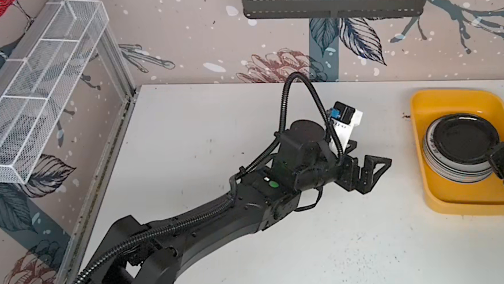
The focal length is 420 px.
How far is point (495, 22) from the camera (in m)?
1.117
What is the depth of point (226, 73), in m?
1.241
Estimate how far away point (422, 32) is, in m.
1.147
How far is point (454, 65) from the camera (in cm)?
122.1
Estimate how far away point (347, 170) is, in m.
0.722
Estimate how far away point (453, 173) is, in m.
0.975
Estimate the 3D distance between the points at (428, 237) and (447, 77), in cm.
52.9
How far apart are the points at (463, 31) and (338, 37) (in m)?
0.340
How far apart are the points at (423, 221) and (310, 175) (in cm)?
40.4
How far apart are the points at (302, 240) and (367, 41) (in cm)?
57.2
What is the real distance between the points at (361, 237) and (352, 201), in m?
0.091
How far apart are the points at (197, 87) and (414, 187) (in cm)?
67.8
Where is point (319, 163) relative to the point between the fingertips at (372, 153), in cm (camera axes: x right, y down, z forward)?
-10.6, 0.9, -10.0
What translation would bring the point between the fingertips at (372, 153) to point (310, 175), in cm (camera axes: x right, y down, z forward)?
-12.2, 2.6, -11.7
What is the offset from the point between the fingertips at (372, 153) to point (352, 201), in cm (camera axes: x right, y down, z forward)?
-2.1, 12.4, 17.6
